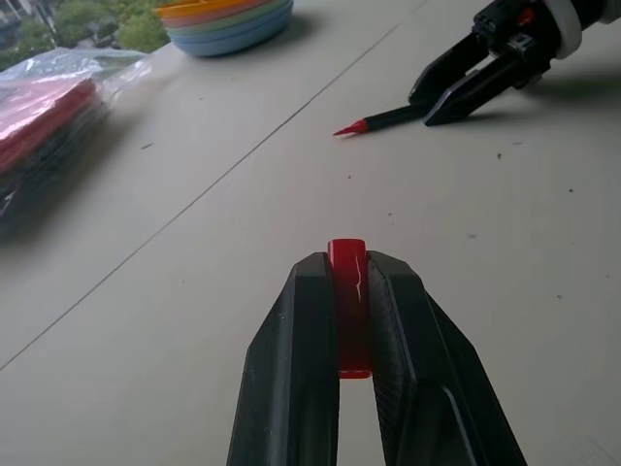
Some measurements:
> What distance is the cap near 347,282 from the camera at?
88 mm.
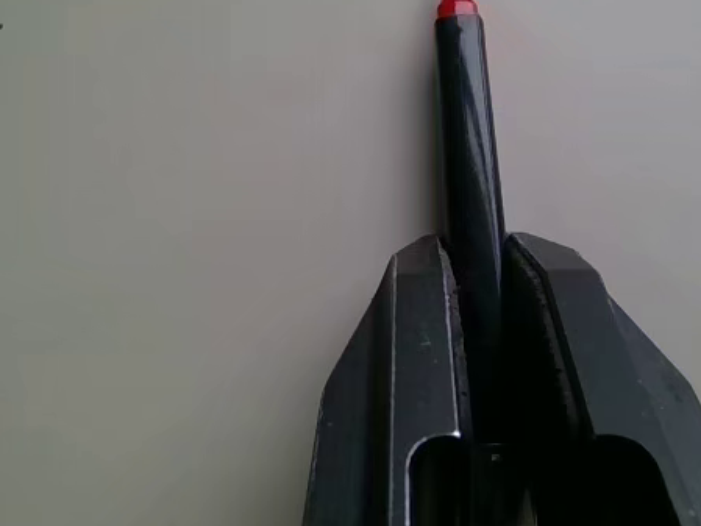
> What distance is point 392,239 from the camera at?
114 mm.
